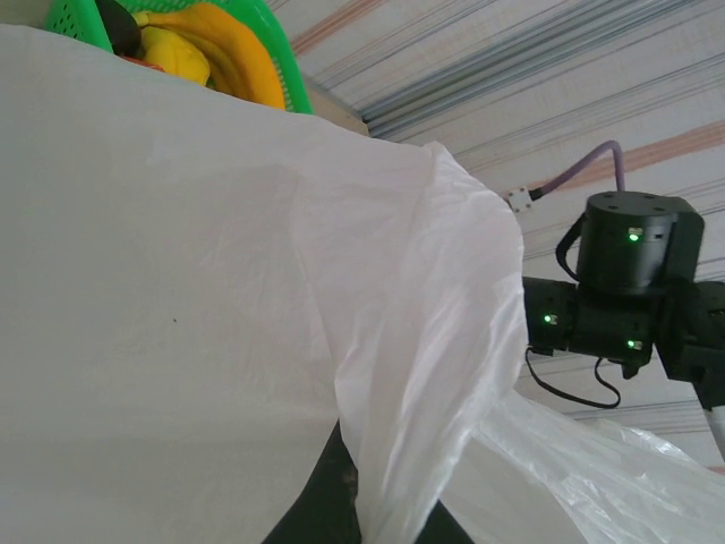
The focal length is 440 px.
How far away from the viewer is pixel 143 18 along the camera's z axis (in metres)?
0.391

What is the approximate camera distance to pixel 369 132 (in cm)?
96.0

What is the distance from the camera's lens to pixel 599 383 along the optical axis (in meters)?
0.761

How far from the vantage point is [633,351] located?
31.8cm

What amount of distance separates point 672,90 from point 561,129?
0.564 feet

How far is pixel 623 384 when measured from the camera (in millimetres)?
739

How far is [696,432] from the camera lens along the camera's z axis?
0.690 meters

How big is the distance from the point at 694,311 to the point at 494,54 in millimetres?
683

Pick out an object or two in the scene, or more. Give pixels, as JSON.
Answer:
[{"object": "bag", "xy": [205, 316]}]

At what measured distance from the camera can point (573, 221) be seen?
0.788 m

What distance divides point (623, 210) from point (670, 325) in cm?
8.9

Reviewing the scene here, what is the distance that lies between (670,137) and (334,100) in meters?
0.584

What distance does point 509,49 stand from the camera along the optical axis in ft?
2.662

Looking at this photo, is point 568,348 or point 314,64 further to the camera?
point 314,64

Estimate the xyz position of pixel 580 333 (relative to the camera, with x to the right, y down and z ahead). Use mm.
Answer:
(167, 49, 330)

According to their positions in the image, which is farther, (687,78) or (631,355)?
(687,78)

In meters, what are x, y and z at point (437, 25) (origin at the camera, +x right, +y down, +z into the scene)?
(0.131, -0.400, 0.720)

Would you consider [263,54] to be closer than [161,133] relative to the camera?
No
